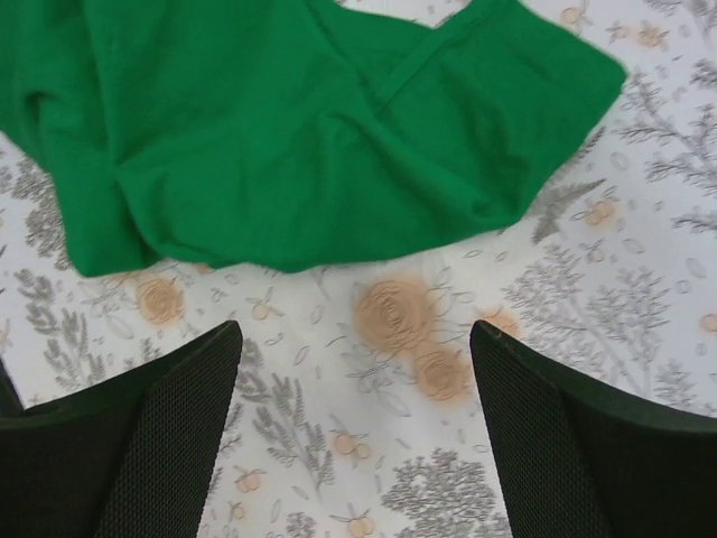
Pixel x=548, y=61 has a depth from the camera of 22.7cm.
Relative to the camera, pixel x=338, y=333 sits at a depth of 24.8cm.
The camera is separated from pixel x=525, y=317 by 23.4cm.
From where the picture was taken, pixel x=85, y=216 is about 20.5cm away.
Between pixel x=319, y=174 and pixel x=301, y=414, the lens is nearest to pixel x=319, y=174.
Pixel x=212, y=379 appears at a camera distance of 12.2cm.
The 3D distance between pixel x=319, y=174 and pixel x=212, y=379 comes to 12.3cm.
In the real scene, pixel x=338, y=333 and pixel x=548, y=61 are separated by 18.3cm, point to point.
